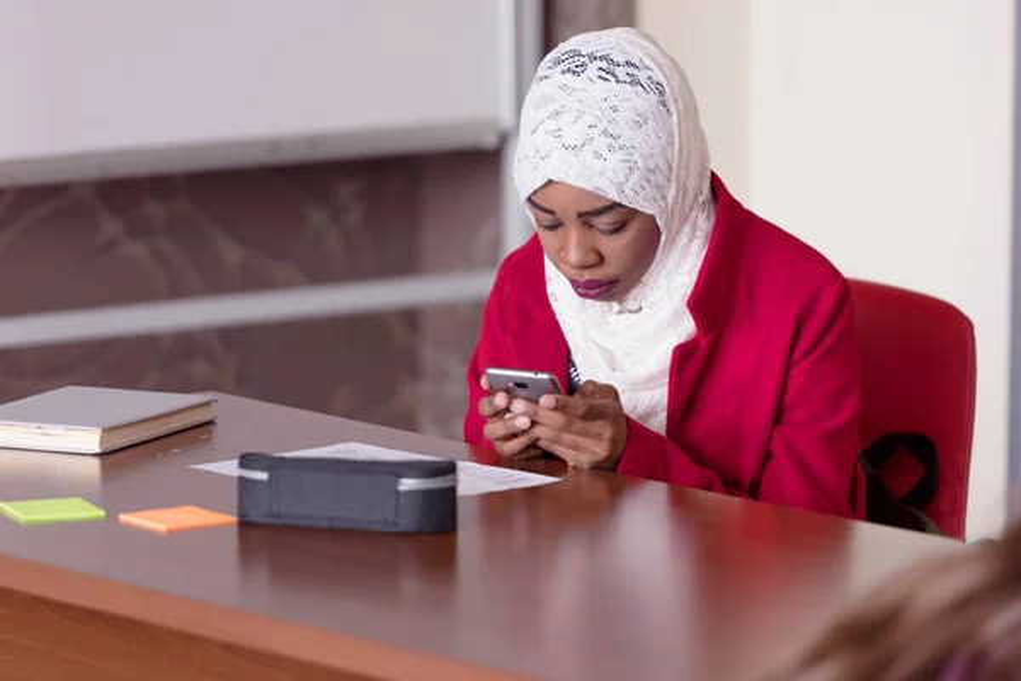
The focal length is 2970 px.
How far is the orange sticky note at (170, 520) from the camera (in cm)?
296.1
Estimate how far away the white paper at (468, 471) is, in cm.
317.5
